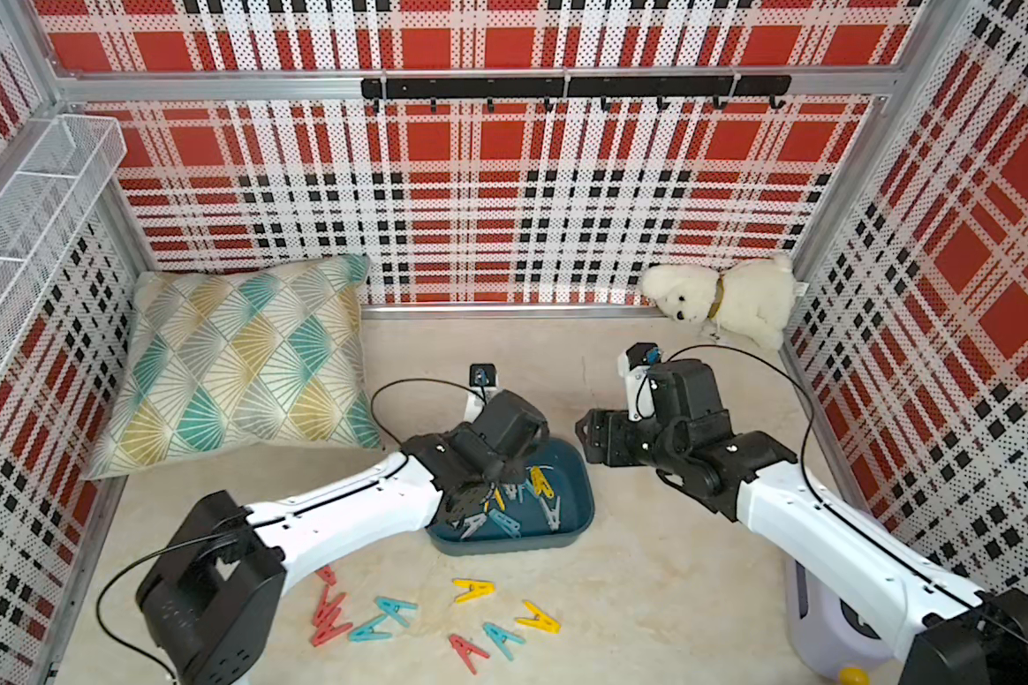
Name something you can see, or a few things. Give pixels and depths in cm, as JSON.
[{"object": "grey clothespin", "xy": [555, 515], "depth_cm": 95.4}, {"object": "red clothespin", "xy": [465, 651], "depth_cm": 84.4}, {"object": "teal clothespin", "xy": [361, 633], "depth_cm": 85.0}, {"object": "white plush dog toy", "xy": [756, 299], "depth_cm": 115.8}, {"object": "teal clothespin", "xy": [503, 636], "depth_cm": 85.1}, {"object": "teal clothespin", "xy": [395, 607], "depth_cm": 88.0}]
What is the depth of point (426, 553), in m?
0.93
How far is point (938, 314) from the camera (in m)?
0.89
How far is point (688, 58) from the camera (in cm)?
91.2
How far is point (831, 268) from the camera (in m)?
1.12
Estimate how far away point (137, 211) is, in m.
1.12
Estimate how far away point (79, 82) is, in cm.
90.2
